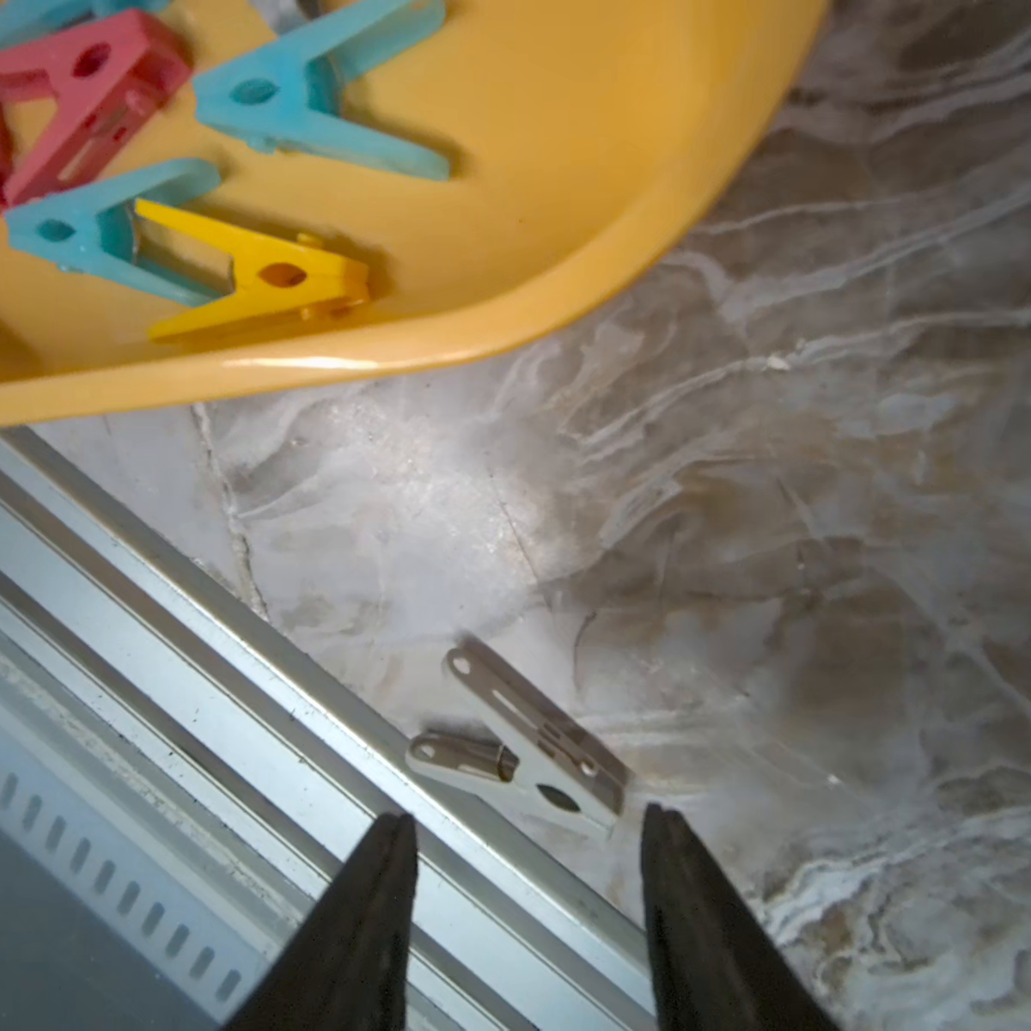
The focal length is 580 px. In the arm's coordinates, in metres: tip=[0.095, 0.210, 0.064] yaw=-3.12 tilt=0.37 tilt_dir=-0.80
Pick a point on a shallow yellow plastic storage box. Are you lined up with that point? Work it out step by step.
Shallow yellow plastic storage box: pixel (597, 109)
Going straight down, the gripper lands at: (590, 685)
Error right in the picture ≈ 0.000 m
Error up in the picture ≈ 0.120 m
Picture right, in the arm's axes = (cos(yaw), sin(yaw)) = (cos(-3.12), sin(-3.12)) = (-1.000, -0.022)
Picture up, in the arm's axes = (-sin(yaw), cos(yaw)) = (0.022, -1.000)
Move = error right · picture right + error up · picture up = 0.000 · (-1.000, -0.022) + 0.120 · (0.022, -1.000) = (0.003, -0.120) m
Target = tip + move = (0.095, 0.210) + (0.003, -0.120) = (0.098, 0.090) m
Length of the move = √(0.003² + (-0.120)²) = 0.120 m
Lined up (within 0.02 m)? 0.120 ≥ 0.02, so no
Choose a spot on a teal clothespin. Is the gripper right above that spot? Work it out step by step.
Teal clothespin: pixel (271, 98)
Going straight down, the gripper lands at: (590, 685)
Error right in the picture ≈ -0.067 m
Error up in the picture ≈ 0.123 m
Picture right, in the arm's axes = (cos(yaw), sin(yaw)) = (cos(-3.12), sin(-3.12)) = (-1.000, -0.022)
Picture up, in the arm's axes = (-sin(yaw), cos(yaw)) = (0.022, -1.000)
Move = error right · picture right + error up · picture up = -0.067 · (-1.000, -0.022) + 0.123 · (0.022, -1.000) = (0.070, -0.122) m
Target = tip + move = (0.095, 0.210) + (0.070, -0.122) = (0.165, 0.088) m
Length of the move = √(0.070² + (-0.122)²) = 0.141 m
Lined up (within 0.02 m)? 0.141 ≥ 0.02, so no
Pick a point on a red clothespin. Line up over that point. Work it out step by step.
Red clothespin: pixel (110, 66)
Going straight down, the gripper lands at: (590, 685)
Error right in the picture ≈ -0.105 m
Error up in the picture ≈ 0.131 m
Picture right, in the arm's axes = (cos(yaw), sin(yaw)) = (cos(-3.12), sin(-3.12)) = (-1.000, -0.022)
Picture up, in the arm's axes = (-sin(yaw), cos(yaw)) = (0.022, -1.000)
Move = error right · picture right + error up · picture up = -0.105 · (-1.000, -0.022) + 0.131 · (0.022, -1.000) = (0.108, -0.129) m
Target = tip + move = (0.095, 0.210) + (0.108, -0.129) = (0.203, 0.081) m
Length of the move = √(0.108² + (-0.129)²) = 0.168 m
Lined up to begin with (within 0.02 m)? 0.168 ≥ 0.02, so no
